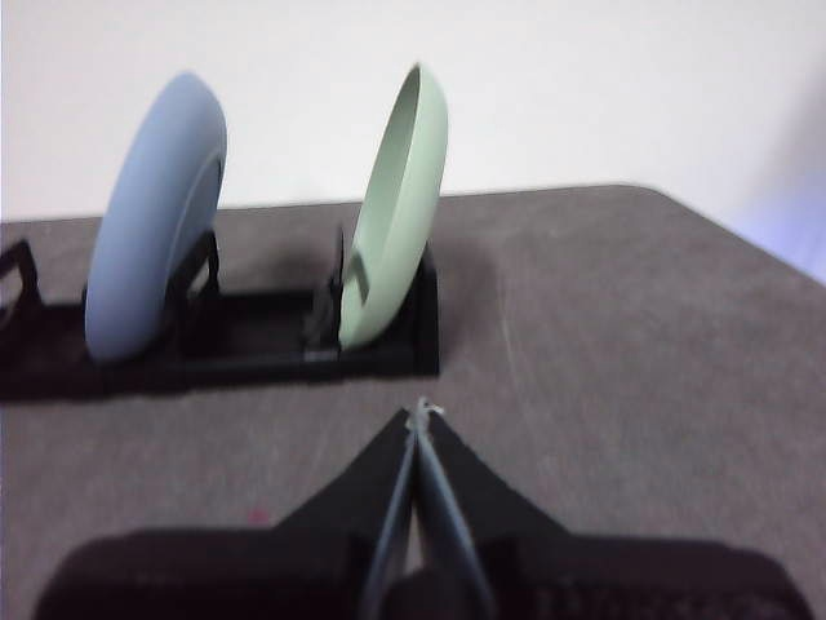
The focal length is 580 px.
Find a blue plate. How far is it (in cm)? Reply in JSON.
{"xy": [155, 213], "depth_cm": 31.4}
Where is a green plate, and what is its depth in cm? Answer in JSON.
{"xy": [400, 200], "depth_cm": 30.9}
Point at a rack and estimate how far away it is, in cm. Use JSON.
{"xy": [258, 342], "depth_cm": 43.1}
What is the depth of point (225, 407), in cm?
37.1
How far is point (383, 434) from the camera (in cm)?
10.5
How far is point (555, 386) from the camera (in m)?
0.385
